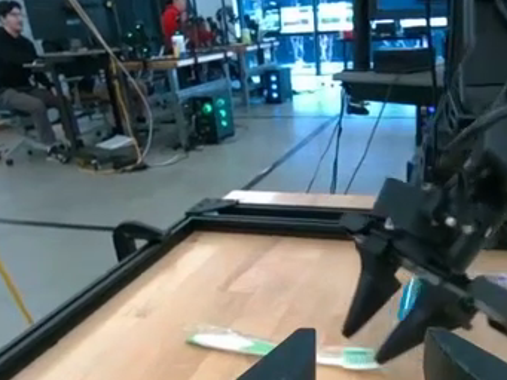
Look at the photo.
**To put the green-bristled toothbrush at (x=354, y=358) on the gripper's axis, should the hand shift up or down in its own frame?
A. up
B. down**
B. down

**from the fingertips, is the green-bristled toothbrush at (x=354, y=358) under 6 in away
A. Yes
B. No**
B. No

